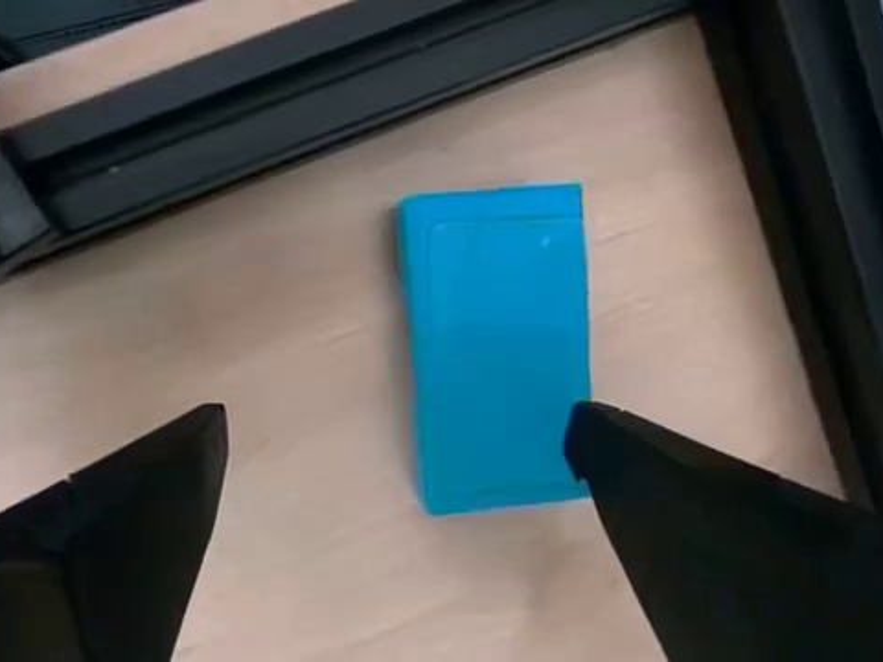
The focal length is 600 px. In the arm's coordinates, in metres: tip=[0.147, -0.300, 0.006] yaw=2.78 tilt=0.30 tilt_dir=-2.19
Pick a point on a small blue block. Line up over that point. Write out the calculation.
Small blue block: pixel (492, 245)
Going straight down, the gripper lands at: (405, 417)
Gap right in the image ≈ 0.016 m
Gap up in the image ≈ 0.034 m
Image right, in the arm's axes = (cos(yaw), sin(yaw)) = (cos(2.78), sin(2.78)) = (-0.935, 0.354)
Image up, in the arm's axes = (-sin(yaw), cos(yaw)) = (-0.354, -0.935)
Move = gap right × image right + gap up × image up = 0.016 × (-0.935, 0.354) + 0.034 × (-0.354, -0.935) = (-0.027, -0.026) m
Target = tip + move = (0.147, -0.300) + (-0.027, -0.026) = (0.120, -0.326) m
Distance to move = √((-0.027)² + (-0.026)²) = 0.037 m
Lined up to begin with (within 0.02 m)? 0.037 ≥ 0.02, so no
